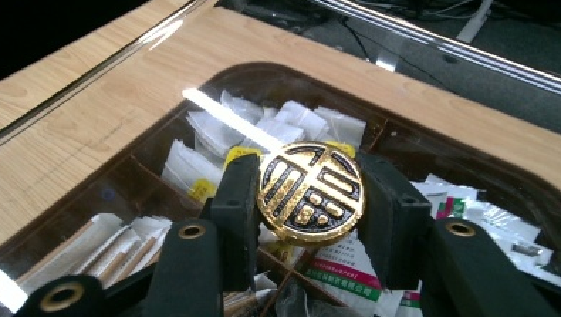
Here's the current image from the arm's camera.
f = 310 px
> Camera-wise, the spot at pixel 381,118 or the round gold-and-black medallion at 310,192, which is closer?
That's the round gold-and-black medallion at 310,192.
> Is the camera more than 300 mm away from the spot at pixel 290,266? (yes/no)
No
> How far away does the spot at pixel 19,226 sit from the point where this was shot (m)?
I'd estimate 0.163 m.
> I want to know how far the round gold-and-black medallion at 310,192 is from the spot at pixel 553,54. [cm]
It comes to 188.7 cm.
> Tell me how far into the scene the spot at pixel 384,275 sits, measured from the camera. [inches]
Maybe 3.0 in.
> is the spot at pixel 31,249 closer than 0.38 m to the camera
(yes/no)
Yes
